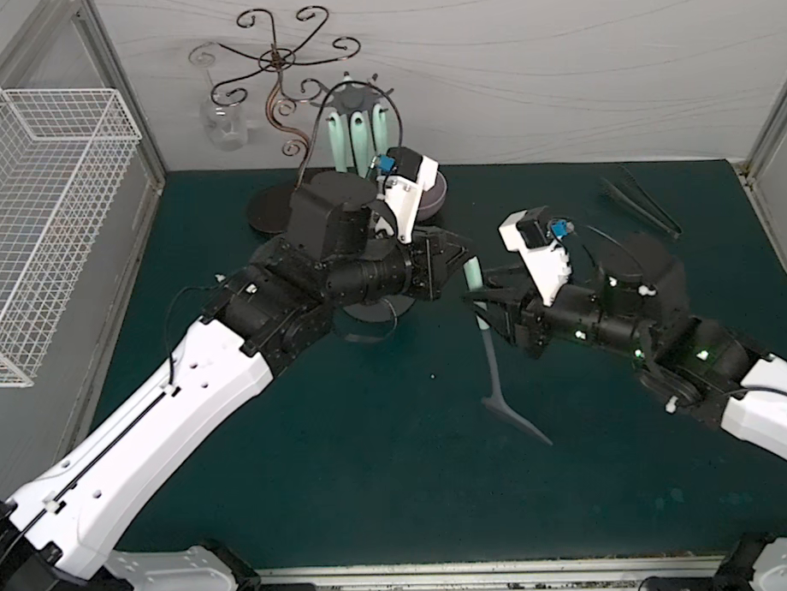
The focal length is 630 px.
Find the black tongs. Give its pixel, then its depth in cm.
(659, 218), 115.9 cm
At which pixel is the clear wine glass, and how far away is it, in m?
(220, 121), 1.007 m
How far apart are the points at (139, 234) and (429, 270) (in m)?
0.824
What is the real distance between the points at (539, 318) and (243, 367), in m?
0.288
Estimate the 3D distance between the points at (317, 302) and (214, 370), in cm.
9.9
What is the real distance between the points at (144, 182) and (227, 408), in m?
0.890
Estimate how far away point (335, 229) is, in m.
0.522
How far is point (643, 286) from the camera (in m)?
0.527
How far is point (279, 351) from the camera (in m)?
0.496
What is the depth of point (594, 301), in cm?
60.9
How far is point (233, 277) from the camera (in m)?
0.509
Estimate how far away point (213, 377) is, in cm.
46.0
